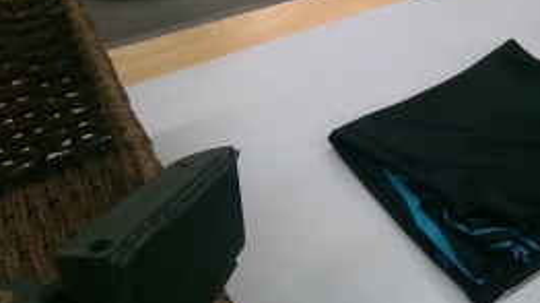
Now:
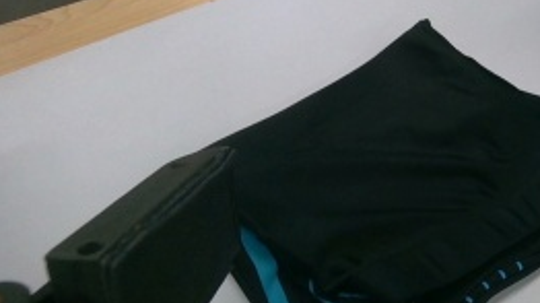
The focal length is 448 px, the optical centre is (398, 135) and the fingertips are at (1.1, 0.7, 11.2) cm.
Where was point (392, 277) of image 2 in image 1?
[512, 204]
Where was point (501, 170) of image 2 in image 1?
out of view
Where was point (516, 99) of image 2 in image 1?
out of view
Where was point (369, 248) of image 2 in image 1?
[489, 188]
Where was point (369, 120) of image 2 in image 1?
[476, 108]
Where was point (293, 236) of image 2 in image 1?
[435, 177]
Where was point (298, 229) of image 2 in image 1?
[437, 174]
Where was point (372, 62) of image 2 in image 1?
[473, 68]
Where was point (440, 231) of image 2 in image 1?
out of view
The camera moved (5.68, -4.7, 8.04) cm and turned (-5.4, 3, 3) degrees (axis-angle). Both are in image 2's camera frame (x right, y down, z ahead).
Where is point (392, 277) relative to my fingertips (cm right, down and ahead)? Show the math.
Match in image 1: (512, 204)
Lens distortion: small
Without the rotation = (512, 204) rotated by (5.4, -3, -3) degrees = (489, 155)
Shift in y = 155 - 277 = -122 px
Pixels from centre = 155 - 135 = 20 px
Depth = (focal length * move down - pixels from centre * move ahead) / shift = (448 * (-4.7) - 20 * 8.04) / (-122) = (-2105.6 - 160.8) / (-122) = -2266.4 / (-122) = 18.6 cm
Right of the camera = (x - centre x) * depth / focal length = (392 - 398) * 18.6 / 448 = -0.2 cm
Down from the camera = (y - centre y) * depth / focal length = (277 - 135) * 18.6 / 448 = 5.9 cm
Offset = (right, down, depth) - fingertips = (-0.2, 5.9, 18.6) - (1.1, 0.7, 11.2) = (-1.3, 5.2, 7.4) cm
Between the fingers? no
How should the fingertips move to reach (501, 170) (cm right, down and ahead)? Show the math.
Match in image 1: out of view, so can't triangulate
Depth by eye ≈ 24.3 cm
Right of the camera = (x - centre x) * depth / focal length = (501 - 398) * 24.3 / 448 = 5.6 cm
Down from the camera = (y - centre y) * depth / focal length = (170 - 135) * 24.3 / 448 = 1.9 cm
Offset = (right, down, depth) - fingertips = (5.6, 1.9, 24.3) - (1.1, 0.7, 11.2) = (4.5, 1.2, 13.1) cm
Between the fingers? no
